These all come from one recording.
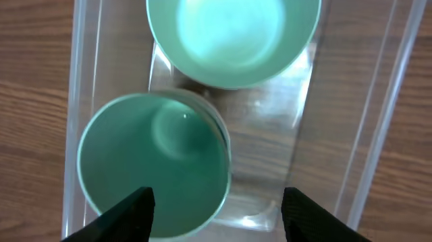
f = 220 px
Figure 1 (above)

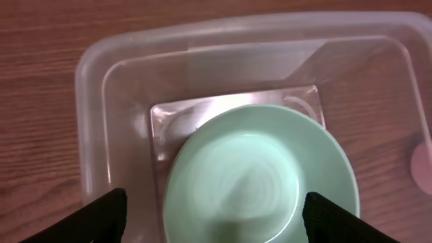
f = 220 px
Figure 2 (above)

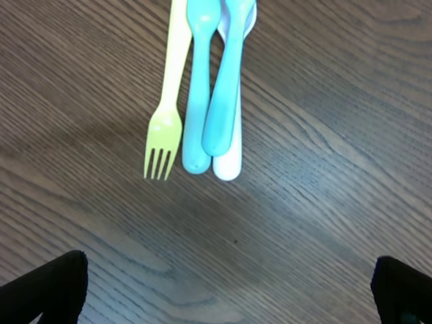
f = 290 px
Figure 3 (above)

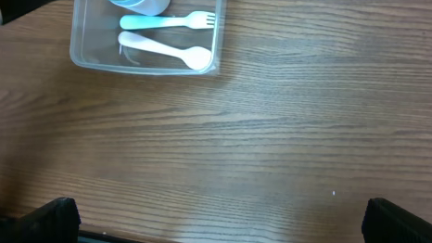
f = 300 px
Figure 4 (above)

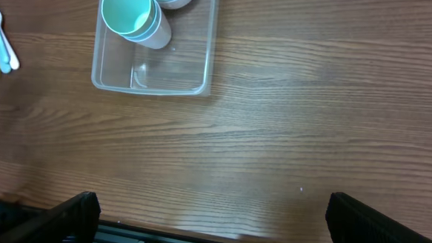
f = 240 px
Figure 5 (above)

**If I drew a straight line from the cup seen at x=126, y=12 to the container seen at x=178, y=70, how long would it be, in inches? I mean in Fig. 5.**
5.1

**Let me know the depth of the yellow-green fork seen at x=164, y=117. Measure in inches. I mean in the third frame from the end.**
8.8

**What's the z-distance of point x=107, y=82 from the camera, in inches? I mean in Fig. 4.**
18.3

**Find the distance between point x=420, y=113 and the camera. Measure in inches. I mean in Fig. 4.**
15.1

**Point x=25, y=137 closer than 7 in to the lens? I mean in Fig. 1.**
No

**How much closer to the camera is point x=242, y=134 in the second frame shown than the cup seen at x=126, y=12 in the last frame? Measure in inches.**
7.7

